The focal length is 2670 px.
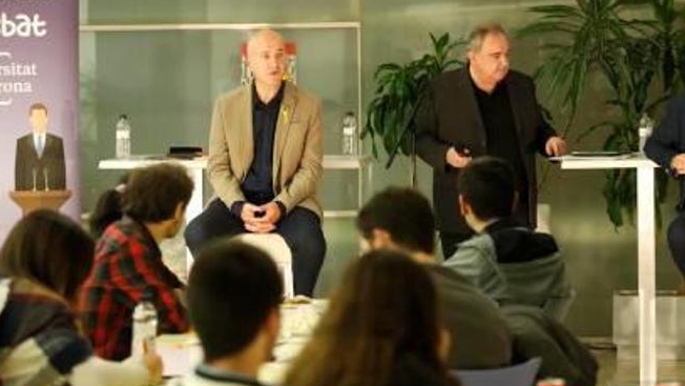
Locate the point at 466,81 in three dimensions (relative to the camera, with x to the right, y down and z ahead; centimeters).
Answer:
(61, -54, 1302)

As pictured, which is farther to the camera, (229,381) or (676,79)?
(676,79)

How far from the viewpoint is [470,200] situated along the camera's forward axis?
848cm

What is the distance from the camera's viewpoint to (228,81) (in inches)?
601

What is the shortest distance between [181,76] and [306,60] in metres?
0.73

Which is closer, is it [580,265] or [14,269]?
[14,269]

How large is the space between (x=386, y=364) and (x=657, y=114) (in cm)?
1030

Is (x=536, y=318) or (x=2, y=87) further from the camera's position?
(x=2, y=87)

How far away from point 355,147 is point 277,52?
221 centimetres

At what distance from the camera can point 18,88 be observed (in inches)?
507

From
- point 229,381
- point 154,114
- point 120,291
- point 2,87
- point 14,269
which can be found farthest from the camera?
point 154,114

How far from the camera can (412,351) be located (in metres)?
4.87

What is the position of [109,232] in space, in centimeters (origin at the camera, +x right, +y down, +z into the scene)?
(-72, 12, 820)

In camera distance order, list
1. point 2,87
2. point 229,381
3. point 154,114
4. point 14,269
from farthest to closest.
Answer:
point 154,114 > point 2,87 > point 14,269 > point 229,381

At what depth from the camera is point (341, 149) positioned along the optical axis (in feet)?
49.8

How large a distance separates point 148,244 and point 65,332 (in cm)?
160

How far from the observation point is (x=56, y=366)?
6598 mm

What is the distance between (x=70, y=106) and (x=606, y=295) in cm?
386

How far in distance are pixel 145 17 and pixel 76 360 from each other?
28.8ft

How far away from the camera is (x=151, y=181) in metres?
8.31

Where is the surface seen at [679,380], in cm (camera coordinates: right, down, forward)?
(169, 94, 1337)

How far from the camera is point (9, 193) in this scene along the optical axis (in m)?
12.9

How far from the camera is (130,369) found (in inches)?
265
